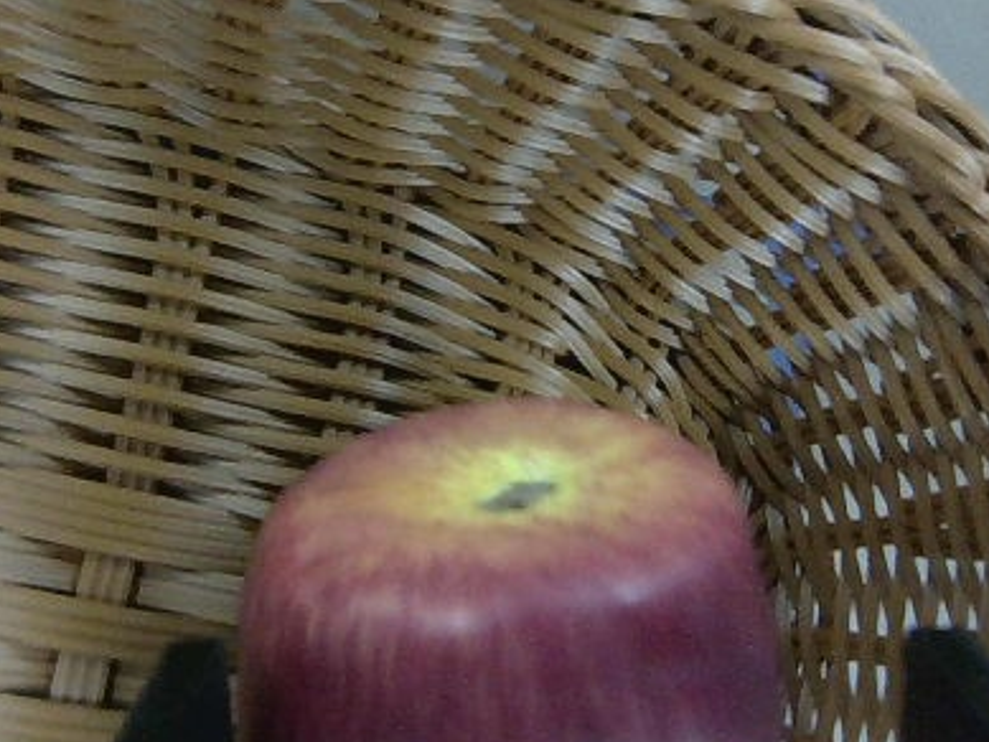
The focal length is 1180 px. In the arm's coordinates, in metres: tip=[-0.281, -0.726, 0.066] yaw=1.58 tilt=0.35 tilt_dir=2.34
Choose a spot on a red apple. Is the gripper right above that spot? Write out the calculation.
Red apple: pixel (509, 641)
Going straight down, the gripper lands at: (555, 670)
Gap right in the image: about -0.006 m
Gap up in the image: about 0.003 m
Image right, in the arm's axes = (cos(yaw), sin(yaw)) = (cos(1.58), sin(1.58)) = (-0.009, 1.000)
Image up, in the arm's axes = (-sin(yaw), cos(yaw)) = (-1.000, -0.009)
Move = gap right * image right + gap up * image up = -0.006 * (-0.009, 1.000) + 0.003 * (-1.000, -0.009) = (-0.003, -0.006) m
New position = tip + move = (-0.281, -0.726) + (-0.003, -0.006) = (-0.284, -0.732) m
Length of the move = sqrt((-0.003)^2 + (-0.006)^2) = 0.007 m
Lined up (within 0.02 m)? 0.007 < 0.02, so yes
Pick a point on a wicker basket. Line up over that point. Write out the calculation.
Wicker basket: pixel (166, 102)
Going straight down, the gripper lands at: (555, 670)
Gap right in the image: about -0.053 m
Gap up in the image: about 0.089 m
Image right, in the arm's axes = (cos(yaw), sin(yaw)) = (cos(1.58), sin(1.58)) = (-0.009, 1.000)
Image up, in the arm's axes = (-sin(yaw), cos(yaw)) = (-1.000, -0.009)
Move = gap right * image right + gap up * image up = -0.053 * (-0.009, 1.000) + 0.089 * (-1.000, -0.009) = (-0.089, -0.054) m
New position = tip + move = (-0.281, -0.726) + (-0.089, -0.054) = (-0.370, -0.780) m
Length of the move = sqrt((-0.089)^2 + (-0.054)^2) = 0.104 m
Lined up already (within 0.02 m)? 0.104 >= 0.02, so no
